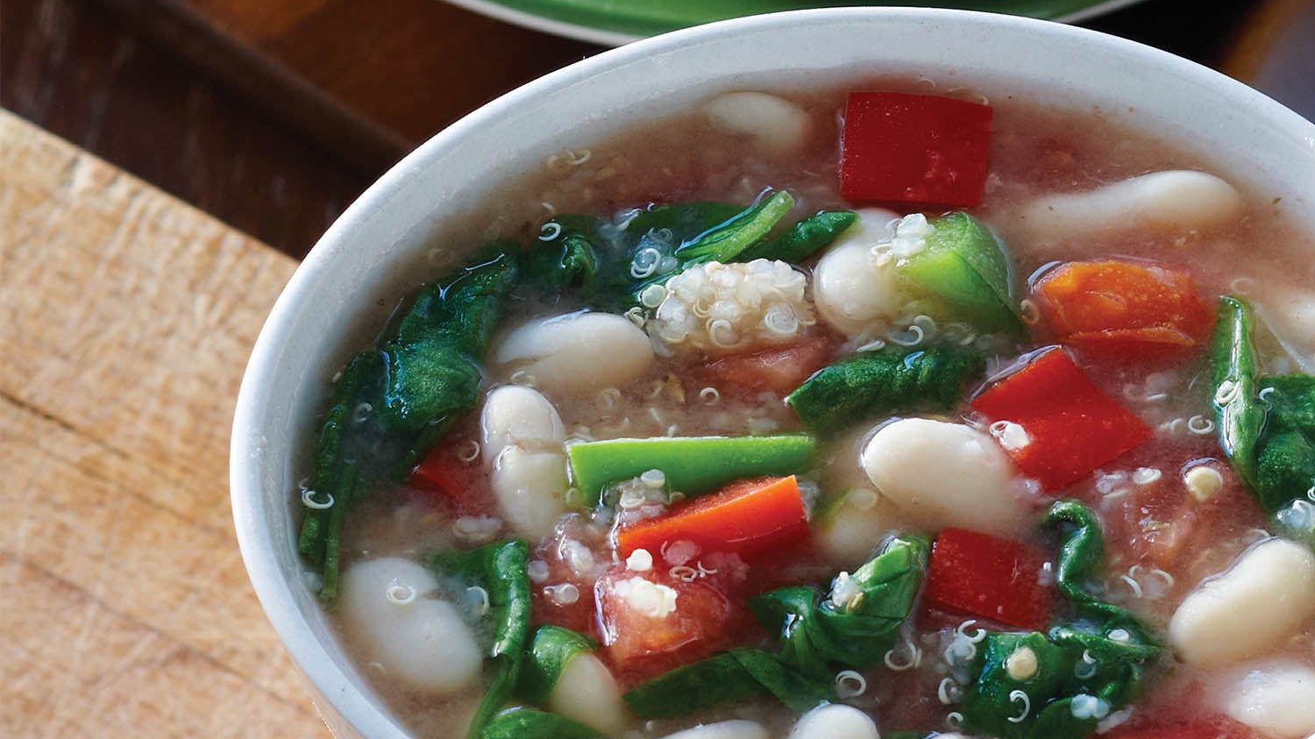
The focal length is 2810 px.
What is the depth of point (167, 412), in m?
0.31
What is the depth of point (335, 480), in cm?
24.2
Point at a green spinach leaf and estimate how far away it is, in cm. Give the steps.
Location: (882, 385)
Edge pixels: (787, 404), (984, 362)
Span in pixels = √((984 − 787)² + (404 − 362)²) = 201 px
Physical span ≈ 1.8 cm
Distance = focal length × physical span / span in pixels = 2810 × 1.8 / 201 = 25.2 cm
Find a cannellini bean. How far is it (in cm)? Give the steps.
Location: (1133, 206)
Edge pixels: (1017, 220), (1240, 194)
Span in pixels = √((1240 − 1017)² + (220 − 194)²) = 225 px
Physical span ≈ 2.1 cm
Distance = focal length × physical span / span in pixels = 2810 × 2.1 / 225 = 26.2 cm
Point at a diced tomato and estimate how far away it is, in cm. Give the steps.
Location: (724, 522)
Edge pixels: (615, 544), (801, 508)
Span in pixels = √((801 − 615)² + (544 − 508)²) = 189 px
Physical span ≈ 1.6 cm
Distance = focal length × physical span / span in pixels = 2810 × 1.6 / 189 = 23.8 cm
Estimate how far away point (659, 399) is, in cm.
25.4
